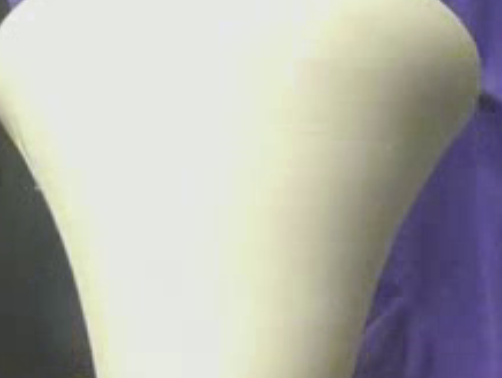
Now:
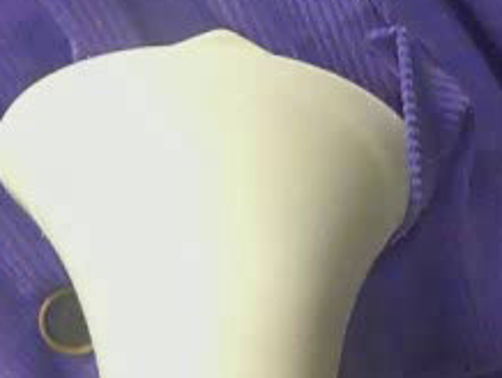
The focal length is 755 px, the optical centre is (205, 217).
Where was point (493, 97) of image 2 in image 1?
out of view
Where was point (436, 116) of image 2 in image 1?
out of view
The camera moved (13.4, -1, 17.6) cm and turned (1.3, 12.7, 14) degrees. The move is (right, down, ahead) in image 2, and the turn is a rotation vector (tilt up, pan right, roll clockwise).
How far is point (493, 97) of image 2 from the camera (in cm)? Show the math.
Match in image 1: out of view, so can't triangulate
Depth by eye ≈ 22.7 cm
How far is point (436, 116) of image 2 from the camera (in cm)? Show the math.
Match in image 1: out of view, so can't triangulate
Depth by eye ≈ 20.3 cm
